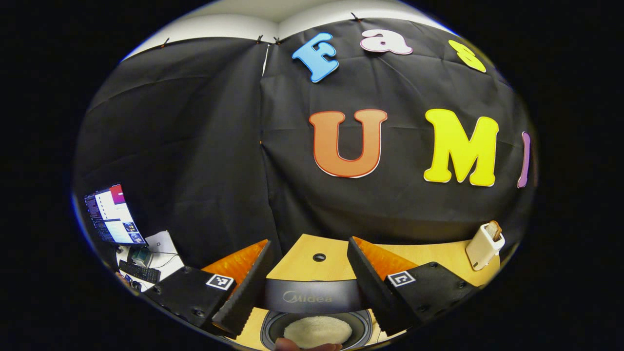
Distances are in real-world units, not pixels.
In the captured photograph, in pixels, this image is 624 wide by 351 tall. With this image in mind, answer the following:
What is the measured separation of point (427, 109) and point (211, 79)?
2.927 ft

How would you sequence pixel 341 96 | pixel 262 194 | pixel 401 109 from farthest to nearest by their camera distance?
pixel 262 194 > pixel 341 96 > pixel 401 109

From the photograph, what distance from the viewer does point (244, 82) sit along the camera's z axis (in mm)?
594

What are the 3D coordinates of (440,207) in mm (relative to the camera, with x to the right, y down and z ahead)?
(468, 125, 407)

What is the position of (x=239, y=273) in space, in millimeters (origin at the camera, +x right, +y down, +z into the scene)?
(-49, 75, 79)

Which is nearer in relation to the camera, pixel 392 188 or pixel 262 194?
pixel 392 188

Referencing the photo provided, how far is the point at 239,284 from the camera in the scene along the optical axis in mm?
65

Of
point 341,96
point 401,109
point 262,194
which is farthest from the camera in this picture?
point 262,194

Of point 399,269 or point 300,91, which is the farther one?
point 300,91

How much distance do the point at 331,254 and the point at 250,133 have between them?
722 mm

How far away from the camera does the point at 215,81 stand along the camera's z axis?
1.615 ft

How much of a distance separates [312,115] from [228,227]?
2.437 feet

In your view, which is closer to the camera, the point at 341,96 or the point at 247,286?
the point at 247,286

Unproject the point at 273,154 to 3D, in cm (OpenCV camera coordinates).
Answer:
(-17.3, -11.8, 70.9)

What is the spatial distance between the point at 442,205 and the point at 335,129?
530 mm

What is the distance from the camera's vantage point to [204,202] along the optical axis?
23.66 inches

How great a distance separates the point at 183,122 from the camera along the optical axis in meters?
0.460

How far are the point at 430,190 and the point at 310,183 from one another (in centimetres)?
47.3

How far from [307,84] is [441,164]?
647mm

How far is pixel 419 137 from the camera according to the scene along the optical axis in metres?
0.406

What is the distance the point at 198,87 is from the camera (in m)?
0.444

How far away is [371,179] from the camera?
53.4 centimetres

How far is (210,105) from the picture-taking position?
52.6cm
